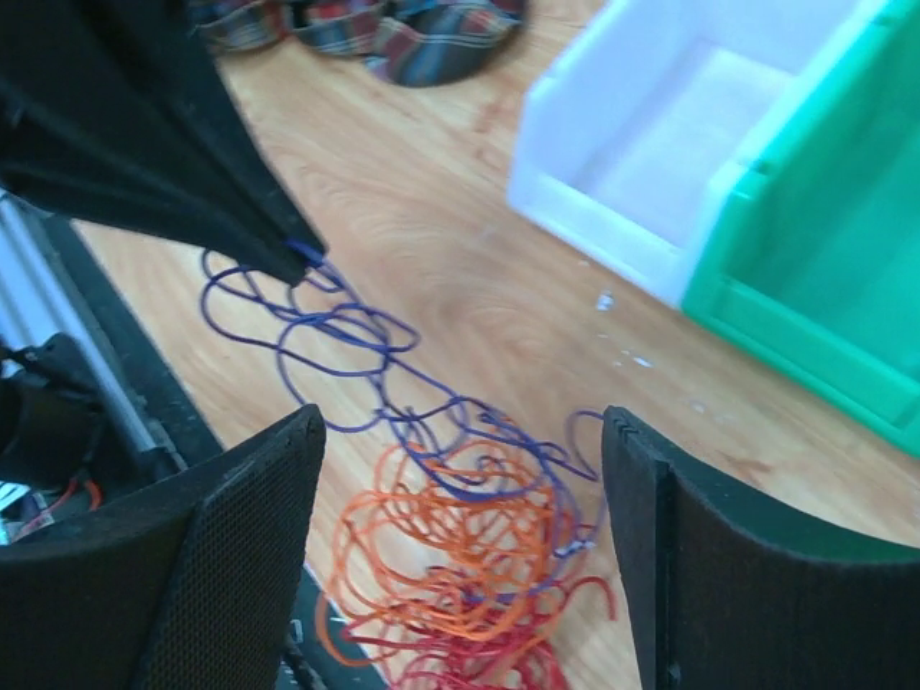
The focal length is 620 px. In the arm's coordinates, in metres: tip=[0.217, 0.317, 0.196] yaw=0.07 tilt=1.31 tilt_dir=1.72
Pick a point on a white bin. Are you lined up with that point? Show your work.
White bin: pixel (666, 97)
Going straight down, the gripper lands at: (588, 526)
Offset right in the image ≈ 0.068 m
Offset up in the image ≈ 0.256 m
Image right, in the arm's axes = (cos(yaw), sin(yaw)) = (cos(0.07), sin(0.07)) = (0.998, 0.070)
Image up, in the arm's axes = (-sin(yaw), cos(yaw)) = (-0.070, 0.998)
Move = offset right × image right + offset up × image up = 0.068 × (0.998, 0.070) + 0.256 × (-0.070, 0.998) = (0.050, 0.260) m
New position = tip + move = (0.217, 0.317) + (0.050, 0.260) = (0.267, 0.577) m
Distance to move = √(0.050² + 0.260²) = 0.265 m
Lined up (within 0.02 m)? 0.265 ≥ 0.02, so no
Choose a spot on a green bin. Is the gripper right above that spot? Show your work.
Green bin: pixel (899, 266)
Going straight down, the gripper lands at: (588, 526)
Offset right in the image ≈ 0.165 m
Offset up in the image ≈ 0.117 m
Image right, in the arm's axes = (cos(yaw), sin(yaw)) = (cos(0.07), sin(0.07)) = (0.998, 0.070)
Image up, in the arm's axes = (-sin(yaw), cos(yaw)) = (-0.070, 0.998)
Move = offset right × image right + offset up × image up = 0.165 × (0.998, 0.070) + 0.117 × (-0.070, 0.998) = (0.156, 0.128) m
New position = tip + move = (0.217, 0.317) + (0.156, 0.128) = (0.373, 0.445) m
Distance to move = √(0.156² + 0.128²) = 0.202 m
Lined up (within 0.02 m)? 0.202 ≥ 0.02, so no
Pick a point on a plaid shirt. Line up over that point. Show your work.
Plaid shirt: pixel (424, 42)
Going straight down, the gripper lands at: (588, 526)
Offset right in the image ≈ -0.092 m
Offset up in the image ≈ 0.342 m
Image right, in the arm's axes = (cos(yaw), sin(yaw)) = (cos(0.07), sin(0.07)) = (0.998, 0.070)
Image up, in the arm's axes = (-sin(yaw), cos(yaw)) = (-0.070, 0.998)
Move = offset right × image right + offset up × image up = -0.092 × (0.998, 0.070) + 0.342 × (-0.070, 0.998) = (-0.116, 0.335) m
New position = tip + move = (0.217, 0.317) + (-0.116, 0.335) = (0.101, 0.652) m
Distance to move = √((-0.116)² + 0.335²) = 0.355 m
Lined up before moving (within 0.02 m)? 0.355 ≥ 0.02, so no
